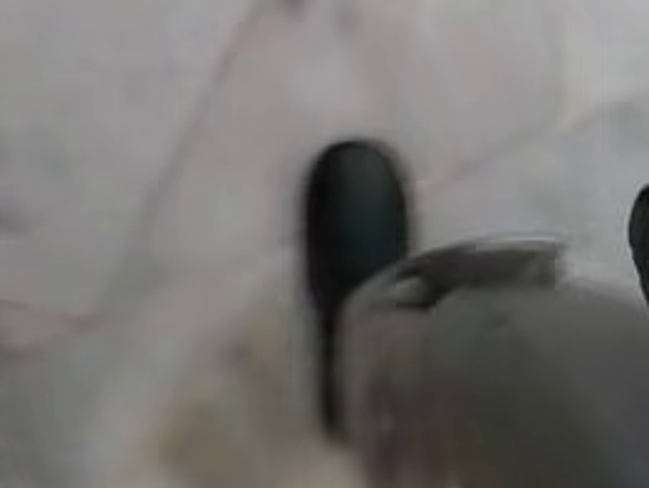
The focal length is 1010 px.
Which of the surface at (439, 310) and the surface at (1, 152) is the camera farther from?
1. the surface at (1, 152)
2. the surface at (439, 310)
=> 1
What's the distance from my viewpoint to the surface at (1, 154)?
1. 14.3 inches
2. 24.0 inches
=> 2
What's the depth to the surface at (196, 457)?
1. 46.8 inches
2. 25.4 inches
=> 2
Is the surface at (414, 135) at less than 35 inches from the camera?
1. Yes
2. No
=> 1
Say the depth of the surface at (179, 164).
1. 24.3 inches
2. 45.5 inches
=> 1
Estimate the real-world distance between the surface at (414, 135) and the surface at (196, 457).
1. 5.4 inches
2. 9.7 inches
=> 2
